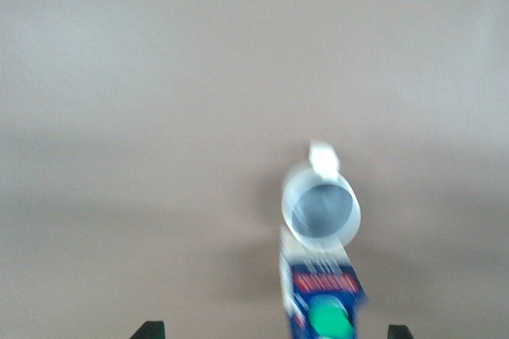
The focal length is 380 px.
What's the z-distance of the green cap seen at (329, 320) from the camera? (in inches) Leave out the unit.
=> 13.0
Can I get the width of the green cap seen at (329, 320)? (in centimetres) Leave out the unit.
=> 3.8
